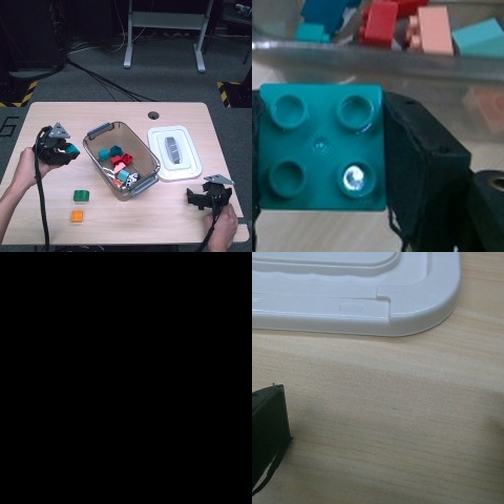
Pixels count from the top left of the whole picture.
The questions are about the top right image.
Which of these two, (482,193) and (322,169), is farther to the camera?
(322,169)

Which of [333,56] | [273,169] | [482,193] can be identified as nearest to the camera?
[482,193]

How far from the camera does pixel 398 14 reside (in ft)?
0.96

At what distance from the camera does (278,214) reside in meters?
0.25

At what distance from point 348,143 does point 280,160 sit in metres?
0.02

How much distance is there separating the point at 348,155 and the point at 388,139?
0.01 meters

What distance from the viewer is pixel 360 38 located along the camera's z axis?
0.28 metres

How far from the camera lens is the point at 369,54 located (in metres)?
0.15

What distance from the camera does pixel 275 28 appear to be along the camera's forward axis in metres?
0.23

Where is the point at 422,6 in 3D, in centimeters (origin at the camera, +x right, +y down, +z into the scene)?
(3.3, -9.0, 29.5)

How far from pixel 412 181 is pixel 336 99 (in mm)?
34

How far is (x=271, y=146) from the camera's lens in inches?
3.98

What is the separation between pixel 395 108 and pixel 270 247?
0.592 feet

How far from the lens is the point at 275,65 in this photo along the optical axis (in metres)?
0.15

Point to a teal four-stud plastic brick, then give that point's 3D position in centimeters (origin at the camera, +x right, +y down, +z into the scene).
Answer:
(320, 148), at (-1.6, 0.6, 10.4)

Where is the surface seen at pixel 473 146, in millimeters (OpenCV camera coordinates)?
(63, 14, 281)

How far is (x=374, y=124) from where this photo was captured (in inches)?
4.29

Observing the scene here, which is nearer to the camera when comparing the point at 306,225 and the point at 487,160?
the point at 306,225
